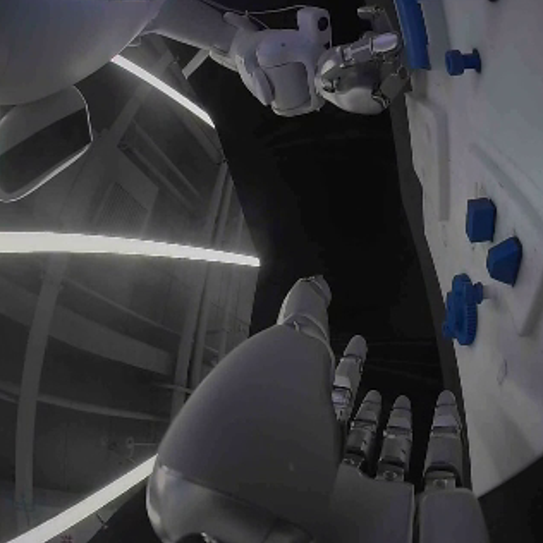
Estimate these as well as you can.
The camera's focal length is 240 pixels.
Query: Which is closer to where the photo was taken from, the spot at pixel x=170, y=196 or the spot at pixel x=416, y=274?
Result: the spot at pixel x=416, y=274
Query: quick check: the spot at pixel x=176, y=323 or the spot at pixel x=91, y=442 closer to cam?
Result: the spot at pixel x=91, y=442
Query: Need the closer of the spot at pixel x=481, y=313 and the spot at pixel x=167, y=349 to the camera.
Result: the spot at pixel x=481, y=313
